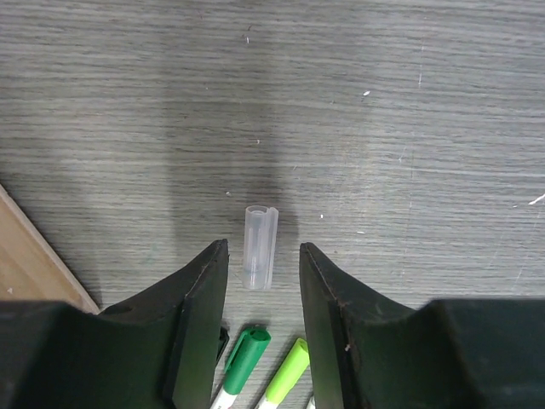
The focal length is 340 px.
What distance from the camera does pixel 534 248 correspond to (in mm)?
170

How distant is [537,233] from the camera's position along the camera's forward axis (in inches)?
6.57

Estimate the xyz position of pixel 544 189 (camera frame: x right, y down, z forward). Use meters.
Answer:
(0.133, -0.009, 0.159)

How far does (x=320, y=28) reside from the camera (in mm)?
131

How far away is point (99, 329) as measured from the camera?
42 millimetres

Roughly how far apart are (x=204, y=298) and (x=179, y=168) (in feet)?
0.244

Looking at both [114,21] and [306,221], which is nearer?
[114,21]

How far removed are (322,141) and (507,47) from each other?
0.276 ft

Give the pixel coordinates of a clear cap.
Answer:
(261, 257)

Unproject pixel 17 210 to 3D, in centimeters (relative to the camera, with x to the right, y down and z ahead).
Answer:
(-11.2, 0.1, 14.8)

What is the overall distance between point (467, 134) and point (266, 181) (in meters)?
0.093

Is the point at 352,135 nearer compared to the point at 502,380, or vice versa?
the point at 502,380

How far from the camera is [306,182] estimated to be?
0.502ft

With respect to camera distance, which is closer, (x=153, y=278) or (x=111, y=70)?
(x=111, y=70)

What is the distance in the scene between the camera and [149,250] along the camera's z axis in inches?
6.37

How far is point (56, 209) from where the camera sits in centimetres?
15.3

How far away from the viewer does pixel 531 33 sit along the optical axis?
0.135 metres
